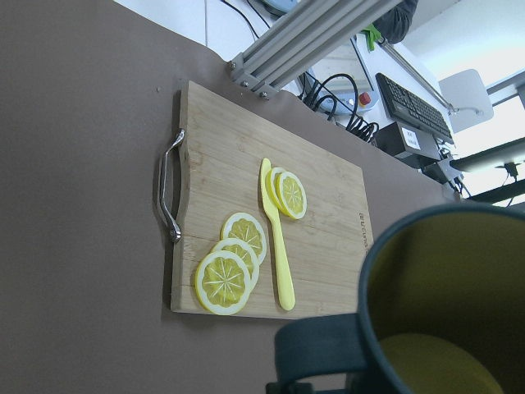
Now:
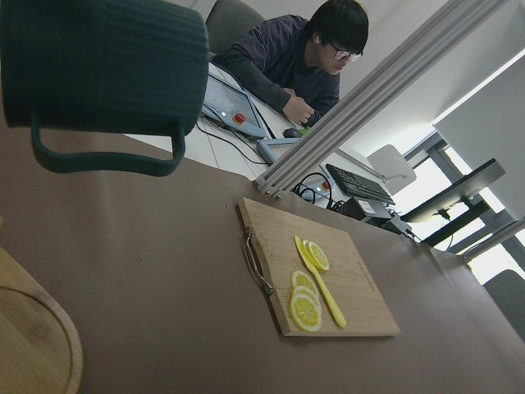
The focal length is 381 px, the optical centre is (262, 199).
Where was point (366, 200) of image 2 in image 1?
[414, 131]
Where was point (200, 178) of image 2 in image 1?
[121, 34]
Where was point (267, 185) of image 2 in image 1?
[243, 72]
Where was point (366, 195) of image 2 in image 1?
[418, 124]
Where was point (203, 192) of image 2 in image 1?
[117, 57]
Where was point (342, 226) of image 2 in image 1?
[358, 158]
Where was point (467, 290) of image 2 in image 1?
hidden
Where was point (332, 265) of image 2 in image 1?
[313, 212]
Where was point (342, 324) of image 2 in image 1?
[287, 305]
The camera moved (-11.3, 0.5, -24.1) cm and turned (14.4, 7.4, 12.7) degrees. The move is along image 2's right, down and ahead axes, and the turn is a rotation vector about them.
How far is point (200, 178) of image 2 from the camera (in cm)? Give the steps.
Same point in image 1: (121, 34)
Lens distortion: small
With the camera's turn undone = (121, 34) rotated by (-14.4, -7.4, -12.7) degrees = (50, 171)
Parallax in x = 50 - 200 = -150 px
Pixels from centre = 50 - 262 = -212 px
Depth = (focal length * move right - pixels from centre * move ahead) / parallax = (381 * (-11.3) - (-212) * (-24.1)) / (-150) = (-4305.3 - 5109.2) / (-150) = -9414.5 / (-150) = 62.8 cm
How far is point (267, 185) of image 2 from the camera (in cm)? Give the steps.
Same point in image 1: (243, 72)
Lens distortion: small
With the camera's turn undone = (243, 72) rotated by (-14.4, -7.4, -12.7) degrees = (179, 182)
Parallax in x = 179 - 267 = -88 px
Pixels from centre = 179 - 262 = -83 px
Depth = (focal length * move right - pixels from centre * move ahead) / parallax = (381 * (-11.3) - (-83) * (-24.1)) / (-88) = (-4305.3 - 2000.3) / (-88) = -6305.6 / (-88) = 71.7 cm
